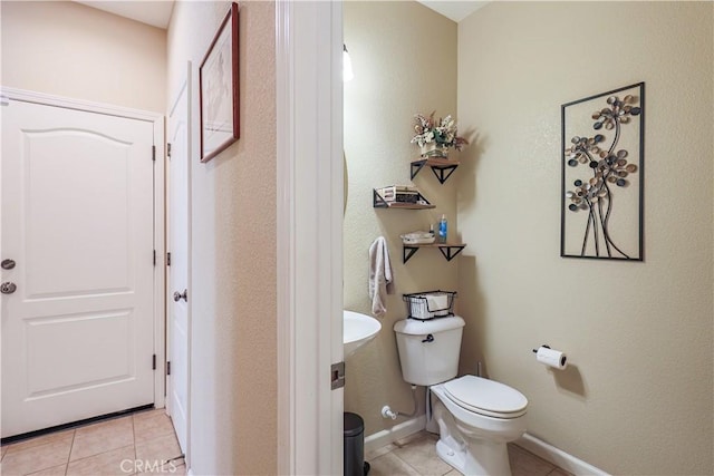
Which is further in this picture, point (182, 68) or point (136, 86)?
point (136, 86)

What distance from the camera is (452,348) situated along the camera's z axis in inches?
81.6

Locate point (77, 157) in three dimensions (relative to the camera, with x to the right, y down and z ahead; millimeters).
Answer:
(-1727, -496, 2164)

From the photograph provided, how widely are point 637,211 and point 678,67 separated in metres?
0.61

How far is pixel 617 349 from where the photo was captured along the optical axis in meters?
1.67

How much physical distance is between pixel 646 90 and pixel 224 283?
6.42 feet

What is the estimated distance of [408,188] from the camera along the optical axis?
6.46ft

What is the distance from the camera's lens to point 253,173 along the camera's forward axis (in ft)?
3.08

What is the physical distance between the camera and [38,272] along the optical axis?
6.81 feet

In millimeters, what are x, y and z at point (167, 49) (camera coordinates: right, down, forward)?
(-1300, -1297, 2408)

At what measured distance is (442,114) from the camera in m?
2.31

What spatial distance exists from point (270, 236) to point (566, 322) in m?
1.72

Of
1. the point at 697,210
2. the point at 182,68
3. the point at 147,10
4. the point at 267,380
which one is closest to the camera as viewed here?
the point at 267,380

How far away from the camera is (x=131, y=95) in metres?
2.35

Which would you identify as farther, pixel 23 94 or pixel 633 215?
pixel 23 94

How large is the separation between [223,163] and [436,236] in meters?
1.49

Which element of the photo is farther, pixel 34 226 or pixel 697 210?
pixel 34 226

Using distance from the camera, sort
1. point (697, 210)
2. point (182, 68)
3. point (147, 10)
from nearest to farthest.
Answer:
1. point (697, 210)
2. point (182, 68)
3. point (147, 10)

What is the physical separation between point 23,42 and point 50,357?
185 cm

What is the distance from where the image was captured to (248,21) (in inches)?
38.2

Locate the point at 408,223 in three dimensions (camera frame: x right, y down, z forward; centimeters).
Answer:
(32, -9, 215)

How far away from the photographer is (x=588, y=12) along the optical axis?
1.75 m

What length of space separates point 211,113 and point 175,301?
1.22 m
